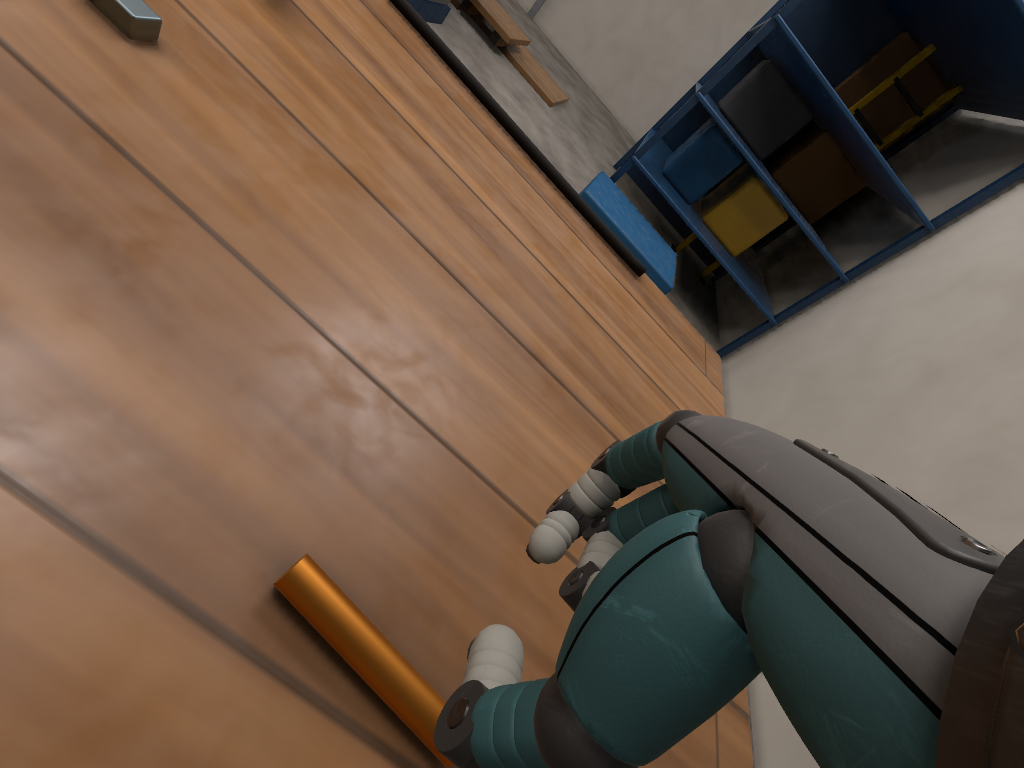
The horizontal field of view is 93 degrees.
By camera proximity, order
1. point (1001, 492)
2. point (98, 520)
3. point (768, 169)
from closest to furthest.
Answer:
1. point (98, 520)
2. point (1001, 492)
3. point (768, 169)

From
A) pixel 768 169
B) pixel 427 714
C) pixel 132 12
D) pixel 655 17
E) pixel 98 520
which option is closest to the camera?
pixel 98 520

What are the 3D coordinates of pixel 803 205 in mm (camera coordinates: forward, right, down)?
(3963, 2387, -1462)

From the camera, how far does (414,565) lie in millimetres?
235

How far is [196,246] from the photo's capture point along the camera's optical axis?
24.7cm

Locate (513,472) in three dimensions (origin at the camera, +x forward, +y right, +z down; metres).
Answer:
(0.315, 0.001, 0.058)

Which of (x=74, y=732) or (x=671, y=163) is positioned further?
(x=671, y=163)

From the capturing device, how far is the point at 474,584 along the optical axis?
0.252 metres

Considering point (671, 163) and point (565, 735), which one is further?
point (671, 163)

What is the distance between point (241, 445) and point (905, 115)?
5.345 m

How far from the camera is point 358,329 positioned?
291mm

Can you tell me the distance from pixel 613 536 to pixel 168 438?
17.7 centimetres

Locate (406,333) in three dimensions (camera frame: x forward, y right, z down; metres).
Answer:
(0.317, -0.069, -0.033)

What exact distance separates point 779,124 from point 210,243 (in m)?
4.602

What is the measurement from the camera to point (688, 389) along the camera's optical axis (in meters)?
0.601

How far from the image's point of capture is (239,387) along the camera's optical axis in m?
0.224

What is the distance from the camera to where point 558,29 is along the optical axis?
238.91 inches

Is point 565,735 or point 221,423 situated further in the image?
point 221,423

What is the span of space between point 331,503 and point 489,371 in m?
0.160

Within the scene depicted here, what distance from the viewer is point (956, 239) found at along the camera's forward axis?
9.124 ft

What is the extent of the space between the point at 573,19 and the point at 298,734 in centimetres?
745.8

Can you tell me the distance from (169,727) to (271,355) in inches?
6.03

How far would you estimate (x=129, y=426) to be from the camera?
18.7 centimetres
